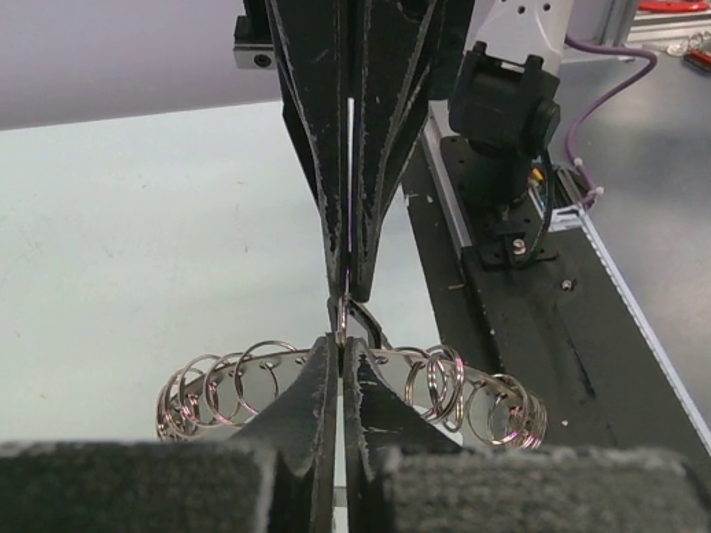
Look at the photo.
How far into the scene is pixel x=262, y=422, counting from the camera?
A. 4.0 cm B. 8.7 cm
B
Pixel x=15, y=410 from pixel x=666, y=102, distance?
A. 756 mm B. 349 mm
A
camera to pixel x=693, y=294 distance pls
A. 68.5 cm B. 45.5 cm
B
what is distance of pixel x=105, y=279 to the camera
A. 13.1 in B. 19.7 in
B
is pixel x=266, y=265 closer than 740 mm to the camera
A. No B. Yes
B
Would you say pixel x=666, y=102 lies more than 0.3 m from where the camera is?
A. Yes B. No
A
